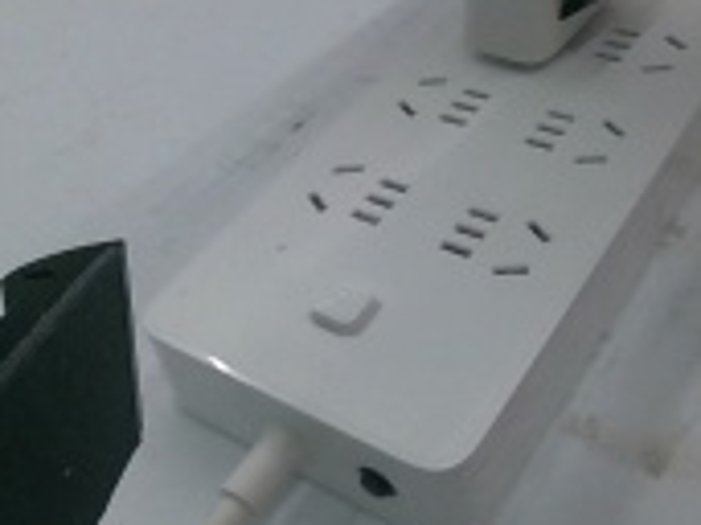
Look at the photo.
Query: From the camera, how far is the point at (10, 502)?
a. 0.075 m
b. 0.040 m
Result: a
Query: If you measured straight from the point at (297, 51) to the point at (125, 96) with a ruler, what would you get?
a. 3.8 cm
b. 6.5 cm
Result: b
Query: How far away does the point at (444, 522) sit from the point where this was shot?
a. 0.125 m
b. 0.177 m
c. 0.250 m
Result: b
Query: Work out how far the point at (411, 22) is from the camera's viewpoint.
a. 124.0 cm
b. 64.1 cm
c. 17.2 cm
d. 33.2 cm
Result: d
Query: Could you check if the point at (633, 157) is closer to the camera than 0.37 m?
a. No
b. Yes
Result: b
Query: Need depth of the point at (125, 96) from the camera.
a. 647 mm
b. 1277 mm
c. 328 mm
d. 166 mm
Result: c
